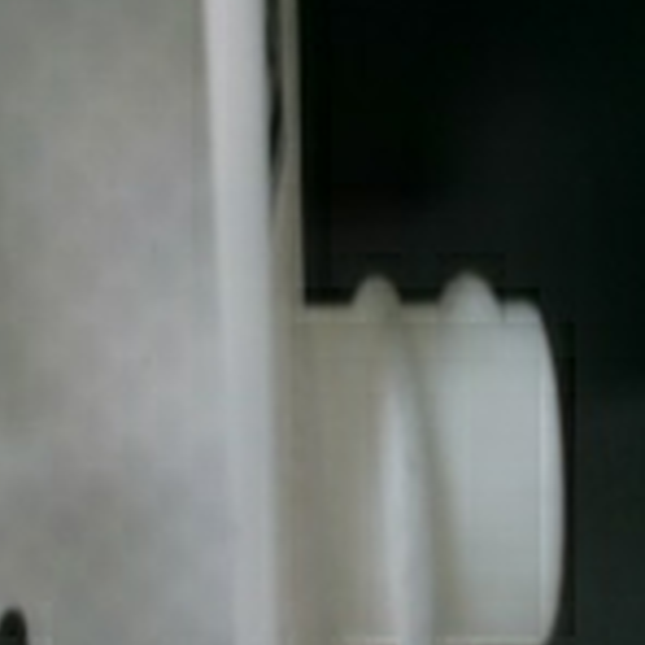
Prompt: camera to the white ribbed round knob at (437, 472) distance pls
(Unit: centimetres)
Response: Roughly 6.5 centimetres

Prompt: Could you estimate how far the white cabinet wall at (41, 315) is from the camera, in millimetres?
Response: Roughly 99 millimetres

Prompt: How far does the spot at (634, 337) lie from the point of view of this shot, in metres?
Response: Roughly 0.099 metres

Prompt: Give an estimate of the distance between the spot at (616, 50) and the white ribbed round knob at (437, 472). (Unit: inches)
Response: Roughly 1.9 inches

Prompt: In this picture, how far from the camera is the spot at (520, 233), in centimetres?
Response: Roughly 9.6 centimetres

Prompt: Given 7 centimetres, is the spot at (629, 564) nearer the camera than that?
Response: No

